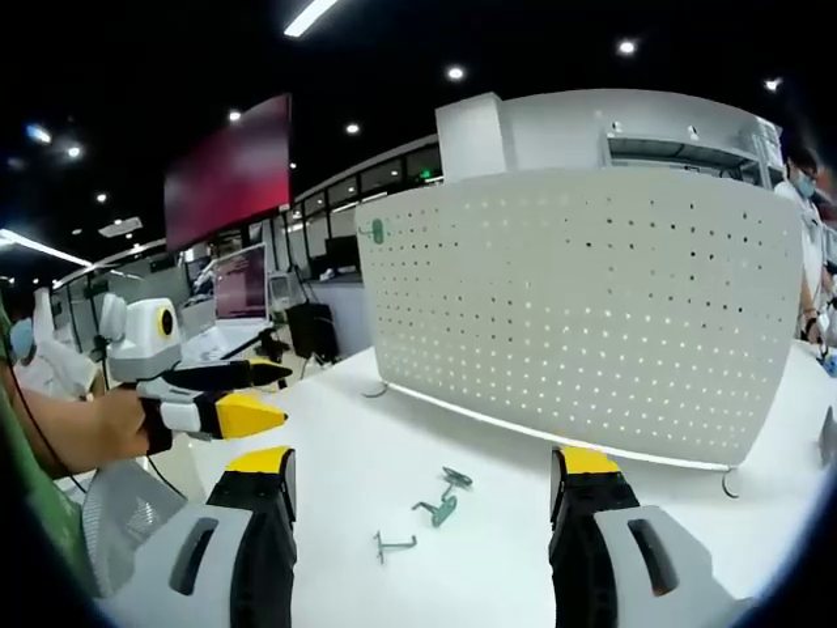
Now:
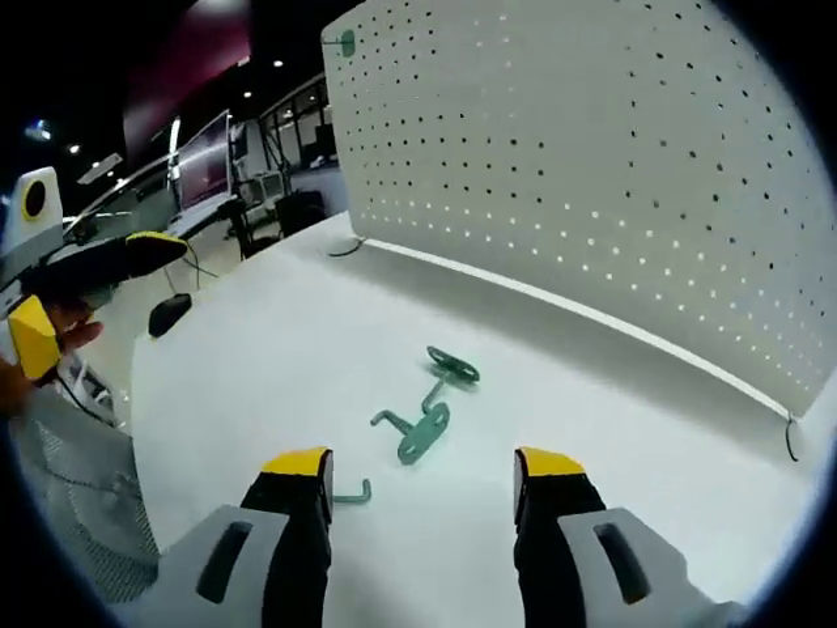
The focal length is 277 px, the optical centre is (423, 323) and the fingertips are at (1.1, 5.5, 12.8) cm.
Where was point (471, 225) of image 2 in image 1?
[472, 384]
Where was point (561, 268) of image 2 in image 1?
[540, 413]
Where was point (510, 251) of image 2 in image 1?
[506, 400]
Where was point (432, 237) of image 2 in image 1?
[443, 388]
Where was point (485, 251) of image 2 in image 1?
[487, 399]
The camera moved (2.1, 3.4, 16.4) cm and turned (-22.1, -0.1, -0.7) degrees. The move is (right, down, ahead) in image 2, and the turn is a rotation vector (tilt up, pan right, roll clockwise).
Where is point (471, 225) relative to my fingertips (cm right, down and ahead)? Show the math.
Match in image 1: (472, 384)
Lens distortion: too large to triangulate
Depth by eye ≈ 27.5 cm
Right of the camera ≈ 5.1 cm
Down from the camera ≈ -10.3 cm
From the fingertips = (right, down, depth) - fingertips = (5.1, -10.3, 27.5) - (1.1, 5.5, 12.8) = (4.0, -15.8, 14.7) cm
Is that point where the fingertips would close? no
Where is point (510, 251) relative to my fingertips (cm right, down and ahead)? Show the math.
Match in image 1: (506, 400)
Lens distortion: too large to triangulate
Depth by eye ≈ 26.3 cm
Right of the camera ≈ 8.8 cm
Down from the camera ≈ -7.3 cm
From the fingertips = (right, down, depth) - fingertips = (8.8, -7.3, 26.3) - (1.1, 5.5, 12.8) = (7.7, -12.8, 13.5) cm
Is that point where the fingertips would close? no
